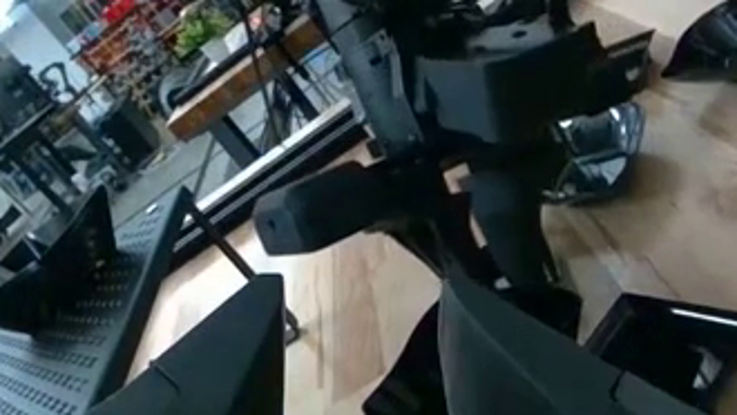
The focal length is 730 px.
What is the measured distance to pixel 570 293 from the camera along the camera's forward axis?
347mm

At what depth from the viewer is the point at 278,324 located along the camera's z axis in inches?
3.47

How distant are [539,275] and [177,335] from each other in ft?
1.415

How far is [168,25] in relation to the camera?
14.116ft

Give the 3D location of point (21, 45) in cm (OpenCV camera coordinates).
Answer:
(-212.0, -98.7, 422.7)

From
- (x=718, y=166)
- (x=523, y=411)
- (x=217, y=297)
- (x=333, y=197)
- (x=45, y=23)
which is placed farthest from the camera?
(x=45, y=23)

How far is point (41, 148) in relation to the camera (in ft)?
13.608

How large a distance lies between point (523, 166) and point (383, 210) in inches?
2.67

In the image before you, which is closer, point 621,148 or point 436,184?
point 436,184

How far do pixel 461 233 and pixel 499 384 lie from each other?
0.242 m

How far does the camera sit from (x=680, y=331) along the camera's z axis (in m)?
0.307

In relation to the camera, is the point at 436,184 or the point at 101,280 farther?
the point at 101,280

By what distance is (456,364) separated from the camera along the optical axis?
0.099m

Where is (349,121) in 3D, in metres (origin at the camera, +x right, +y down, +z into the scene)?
(-0.022, -0.093, 0.783)

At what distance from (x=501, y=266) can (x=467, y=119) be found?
8.1 centimetres

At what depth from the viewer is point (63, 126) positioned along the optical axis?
4.216m

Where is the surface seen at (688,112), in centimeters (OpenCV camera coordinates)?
(19.0, -5.7, 44.7)

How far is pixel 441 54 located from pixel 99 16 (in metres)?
4.412

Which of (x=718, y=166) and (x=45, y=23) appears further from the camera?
(x=45, y=23)

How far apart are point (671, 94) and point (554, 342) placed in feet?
1.429

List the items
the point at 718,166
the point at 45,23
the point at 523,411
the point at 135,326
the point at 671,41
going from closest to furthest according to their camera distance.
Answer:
the point at 523,411 < the point at 135,326 < the point at 718,166 < the point at 671,41 < the point at 45,23

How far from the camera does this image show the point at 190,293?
739mm

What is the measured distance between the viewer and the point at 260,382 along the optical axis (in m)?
0.077
